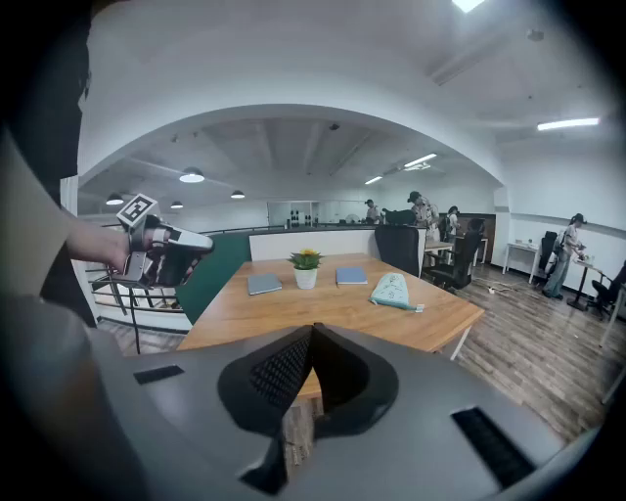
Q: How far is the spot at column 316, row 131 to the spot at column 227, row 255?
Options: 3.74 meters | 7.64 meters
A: 3.74 meters
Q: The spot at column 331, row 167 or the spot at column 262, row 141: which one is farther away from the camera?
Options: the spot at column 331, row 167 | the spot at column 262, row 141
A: the spot at column 331, row 167
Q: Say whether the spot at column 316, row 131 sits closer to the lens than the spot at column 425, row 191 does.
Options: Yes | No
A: Yes
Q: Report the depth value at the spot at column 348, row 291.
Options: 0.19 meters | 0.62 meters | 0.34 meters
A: 0.62 meters
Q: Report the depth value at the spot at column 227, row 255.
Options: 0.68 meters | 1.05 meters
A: 1.05 meters
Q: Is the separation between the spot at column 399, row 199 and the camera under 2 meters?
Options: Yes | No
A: No
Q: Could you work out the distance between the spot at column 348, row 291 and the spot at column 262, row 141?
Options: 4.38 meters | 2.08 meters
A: 4.38 meters
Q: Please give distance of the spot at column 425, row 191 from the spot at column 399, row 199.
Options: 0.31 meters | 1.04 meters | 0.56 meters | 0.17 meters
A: 1.04 meters
